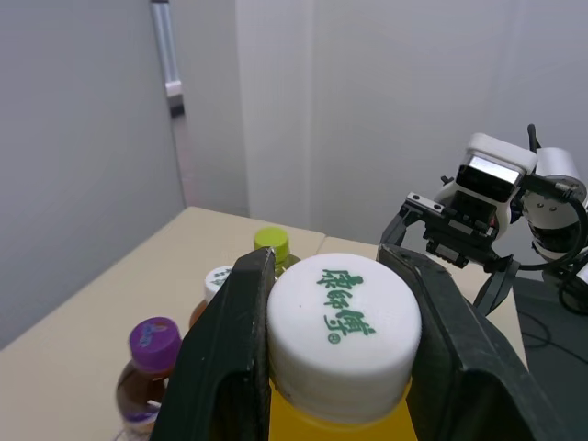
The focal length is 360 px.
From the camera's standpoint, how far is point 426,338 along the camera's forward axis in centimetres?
6.7

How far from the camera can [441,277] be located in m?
0.076

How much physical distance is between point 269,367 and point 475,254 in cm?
25.4

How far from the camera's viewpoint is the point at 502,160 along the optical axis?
0.250 m

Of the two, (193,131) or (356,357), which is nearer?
(356,357)

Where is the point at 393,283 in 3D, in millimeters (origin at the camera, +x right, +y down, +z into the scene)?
(21, 13, 76)

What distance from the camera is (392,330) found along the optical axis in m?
0.067

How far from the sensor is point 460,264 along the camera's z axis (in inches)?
11.45

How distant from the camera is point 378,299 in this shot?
0.238ft

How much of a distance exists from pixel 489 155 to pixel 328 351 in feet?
0.780

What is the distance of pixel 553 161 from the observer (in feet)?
1.069

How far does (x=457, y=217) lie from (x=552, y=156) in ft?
0.449

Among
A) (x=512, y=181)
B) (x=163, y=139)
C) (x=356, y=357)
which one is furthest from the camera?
(x=163, y=139)

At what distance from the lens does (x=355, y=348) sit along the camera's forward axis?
6.4cm

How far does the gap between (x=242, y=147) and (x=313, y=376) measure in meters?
0.920

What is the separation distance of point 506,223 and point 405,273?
23.8 cm

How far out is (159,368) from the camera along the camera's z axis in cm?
22.9

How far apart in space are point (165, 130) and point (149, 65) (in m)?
0.157

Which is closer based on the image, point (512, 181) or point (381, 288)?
point (381, 288)

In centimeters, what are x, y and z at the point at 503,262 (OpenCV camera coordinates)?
(16.0, 3.1, 27.6)

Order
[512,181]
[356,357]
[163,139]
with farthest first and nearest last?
[163,139] → [512,181] → [356,357]

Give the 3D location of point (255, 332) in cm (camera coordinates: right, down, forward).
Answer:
(-0.7, 1.9, 6.2)
